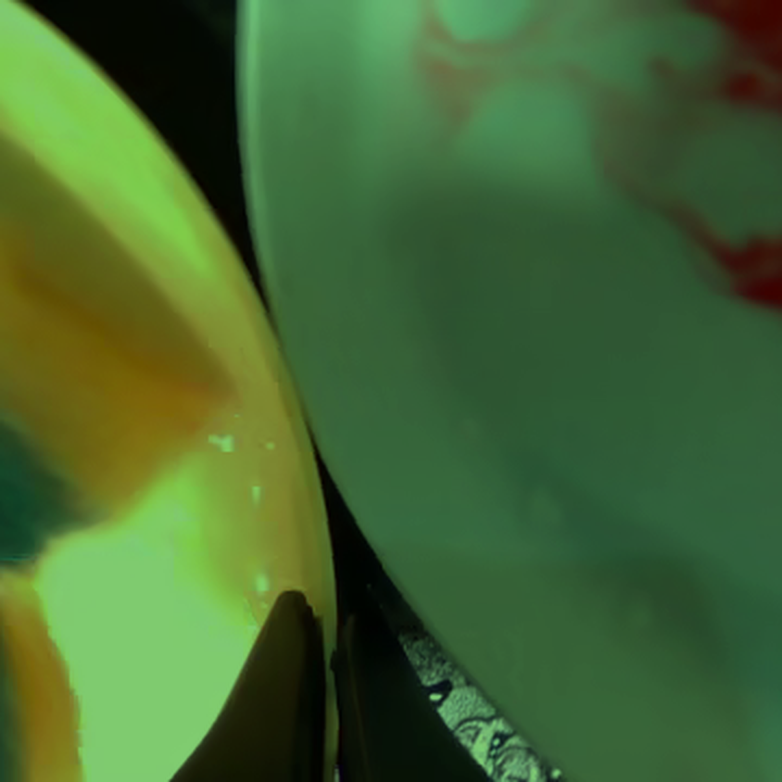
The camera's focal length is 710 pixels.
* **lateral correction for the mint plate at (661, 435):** Right.
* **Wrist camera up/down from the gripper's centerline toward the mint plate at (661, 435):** Up.
